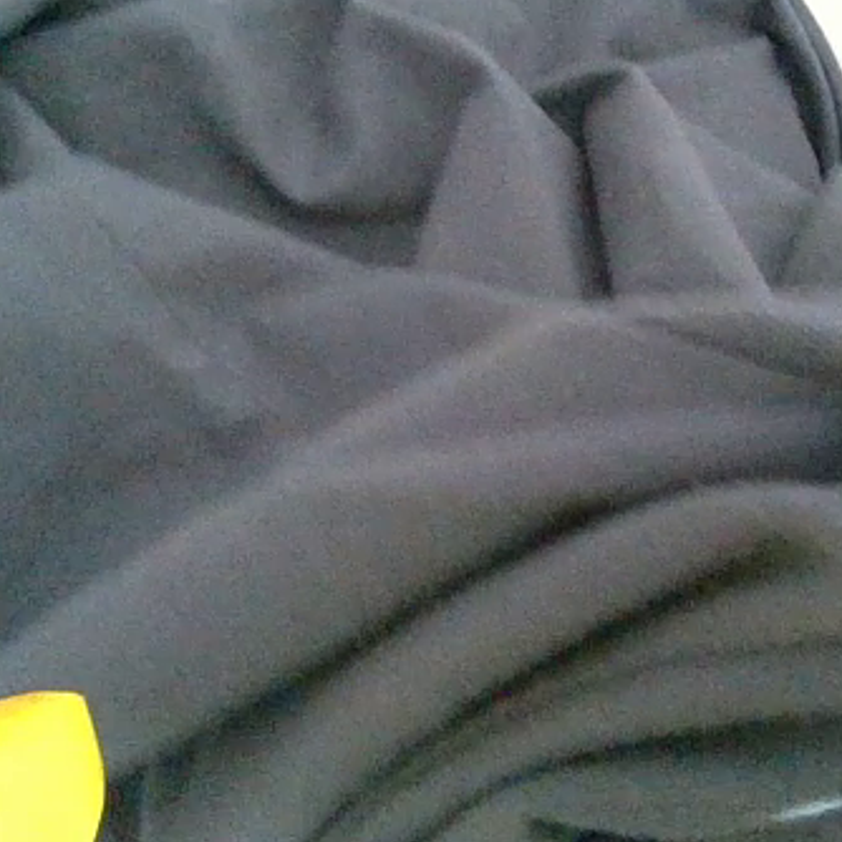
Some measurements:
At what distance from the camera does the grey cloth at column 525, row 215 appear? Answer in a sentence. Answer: From the lens, the grey cloth at column 525, row 215 is about 22.1 cm away.
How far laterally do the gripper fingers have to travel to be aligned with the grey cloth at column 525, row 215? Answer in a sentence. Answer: Seen from the wrist camera, the grey cloth at column 525, row 215 is offset from the fingertips by 0.6 cm right.
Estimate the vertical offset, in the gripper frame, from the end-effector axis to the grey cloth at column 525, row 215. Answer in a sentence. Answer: Seen from the wrist camera, the grey cloth at column 525, row 215 sits off the gripper axis vertically, at 0.7 cm up.
